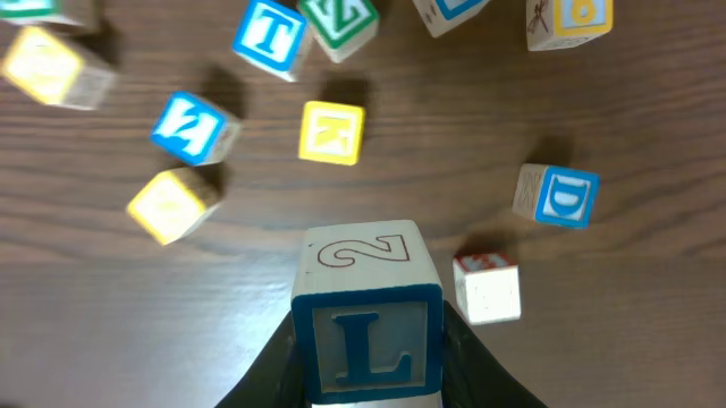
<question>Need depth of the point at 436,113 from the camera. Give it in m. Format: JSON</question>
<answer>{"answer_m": 0.218}</answer>
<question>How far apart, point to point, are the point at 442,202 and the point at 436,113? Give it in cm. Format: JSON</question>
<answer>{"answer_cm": 5.3}</answer>
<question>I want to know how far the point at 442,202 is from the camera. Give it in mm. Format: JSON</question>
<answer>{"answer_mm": 227}</answer>
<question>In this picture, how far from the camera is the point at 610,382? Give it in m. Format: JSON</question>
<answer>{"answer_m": 0.248}</answer>
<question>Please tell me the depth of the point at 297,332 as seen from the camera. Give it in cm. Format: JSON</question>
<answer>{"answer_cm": 7.6}</answer>
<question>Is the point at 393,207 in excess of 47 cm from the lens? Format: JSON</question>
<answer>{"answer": false}</answer>
